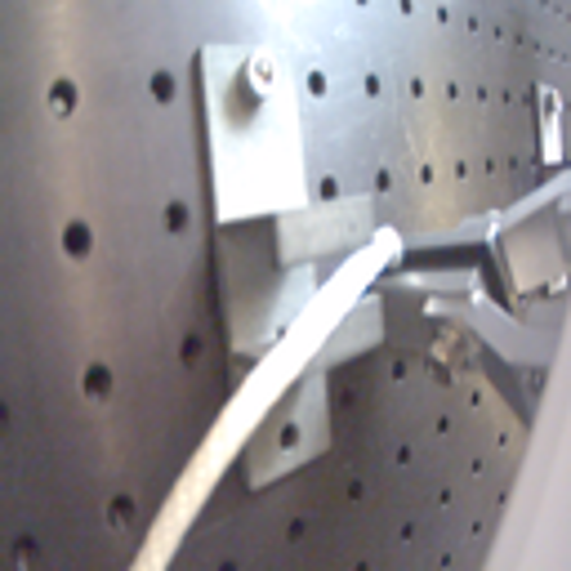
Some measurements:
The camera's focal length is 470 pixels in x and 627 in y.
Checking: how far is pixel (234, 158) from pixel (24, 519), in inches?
3.2 in
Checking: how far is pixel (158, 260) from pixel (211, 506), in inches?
1.9 in
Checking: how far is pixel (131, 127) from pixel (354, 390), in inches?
3.5 in
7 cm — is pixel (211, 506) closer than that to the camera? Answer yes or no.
no
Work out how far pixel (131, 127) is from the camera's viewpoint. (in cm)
10.0 cm
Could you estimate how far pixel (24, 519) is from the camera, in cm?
8.6 cm
